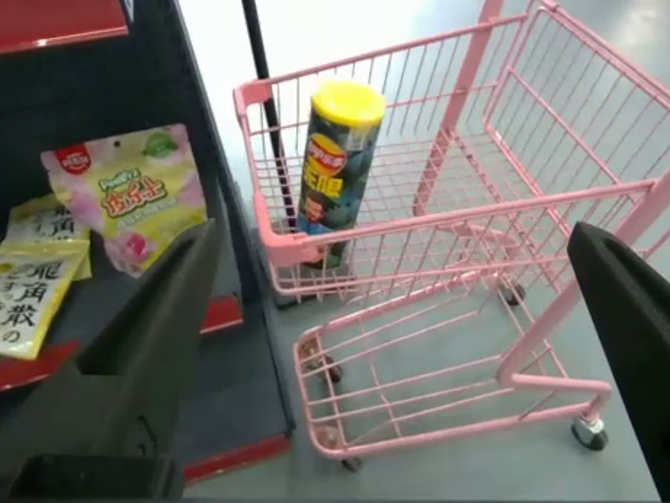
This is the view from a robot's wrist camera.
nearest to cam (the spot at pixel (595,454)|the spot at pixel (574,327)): the spot at pixel (595,454)
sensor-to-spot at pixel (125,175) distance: 59.7 cm
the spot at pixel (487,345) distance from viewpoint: 114.5 cm
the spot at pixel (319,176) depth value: 45.9 cm
